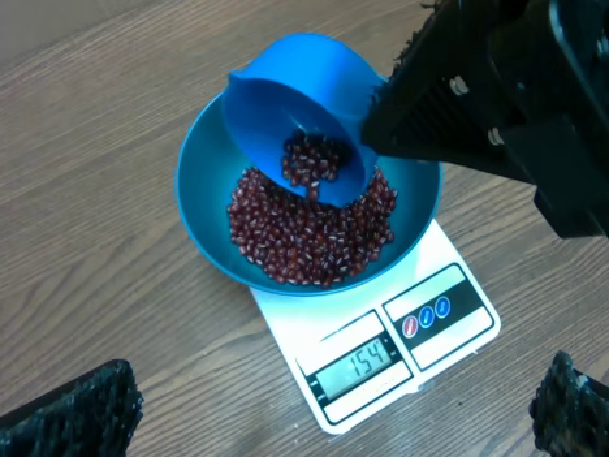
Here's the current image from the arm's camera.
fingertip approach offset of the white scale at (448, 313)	18.6 centimeters
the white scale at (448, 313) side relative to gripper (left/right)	right
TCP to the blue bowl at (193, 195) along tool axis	18.8 centimeters
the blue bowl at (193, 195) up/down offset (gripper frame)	2.6 centimeters down
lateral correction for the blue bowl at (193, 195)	left
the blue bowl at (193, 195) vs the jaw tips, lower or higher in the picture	higher
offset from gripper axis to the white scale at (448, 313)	7.7 centimeters right, then 11.8 centimeters down
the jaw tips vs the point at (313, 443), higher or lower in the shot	higher
